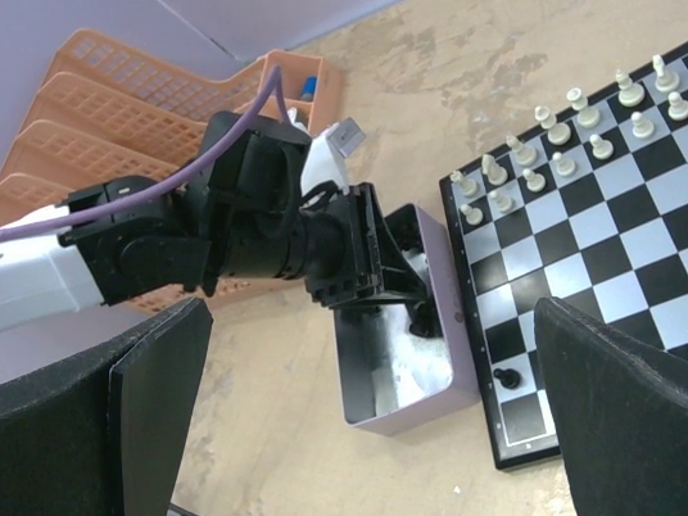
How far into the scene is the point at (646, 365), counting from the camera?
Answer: roughly 9.2 cm
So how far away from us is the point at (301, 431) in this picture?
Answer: roughly 57.9 cm
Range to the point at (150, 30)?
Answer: roughly 93.9 cm
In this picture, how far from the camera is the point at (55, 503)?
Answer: roughly 8.1 cm
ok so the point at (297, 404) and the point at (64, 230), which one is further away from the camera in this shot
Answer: the point at (297, 404)
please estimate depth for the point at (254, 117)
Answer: roughly 38.4 cm
